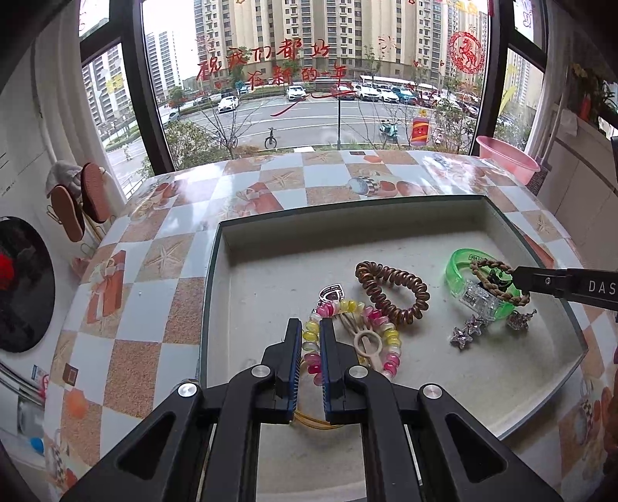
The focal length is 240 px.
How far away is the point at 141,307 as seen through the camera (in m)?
0.179

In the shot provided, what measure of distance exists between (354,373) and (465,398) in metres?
0.110

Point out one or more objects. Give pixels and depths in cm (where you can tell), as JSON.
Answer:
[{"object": "translucent green bangle", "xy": [462, 262]}, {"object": "shallow grey tray", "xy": [309, 254], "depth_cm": 20.8}, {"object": "small silver-and-red pendant", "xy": [331, 294], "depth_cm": 17.0}, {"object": "cream plastic hair clip", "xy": [365, 341], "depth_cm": 14.4}, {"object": "table", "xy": [162, 247], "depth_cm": 23.1}, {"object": "bronze coiled hair tie", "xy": [389, 290]}]

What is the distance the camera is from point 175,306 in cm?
17.9

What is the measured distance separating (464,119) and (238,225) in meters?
1.389

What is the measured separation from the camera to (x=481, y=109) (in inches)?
33.88

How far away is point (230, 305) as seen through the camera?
0.581ft

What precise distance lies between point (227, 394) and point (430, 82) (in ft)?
4.305

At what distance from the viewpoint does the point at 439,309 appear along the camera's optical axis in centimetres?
16.4

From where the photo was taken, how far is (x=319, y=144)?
1.043m

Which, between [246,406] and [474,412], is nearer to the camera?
[246,406]

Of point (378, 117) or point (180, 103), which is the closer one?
point (180, 103)

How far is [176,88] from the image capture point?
70.3cm

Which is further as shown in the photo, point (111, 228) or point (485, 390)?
point (111, 228)

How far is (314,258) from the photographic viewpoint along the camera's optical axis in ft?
0.672

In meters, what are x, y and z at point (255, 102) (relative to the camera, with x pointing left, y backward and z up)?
(0.244, -0.841, 0.697)

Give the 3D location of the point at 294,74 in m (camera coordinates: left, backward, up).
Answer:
(0.070, -0.763, 0.789)

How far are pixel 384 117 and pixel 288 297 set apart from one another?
1.117 m
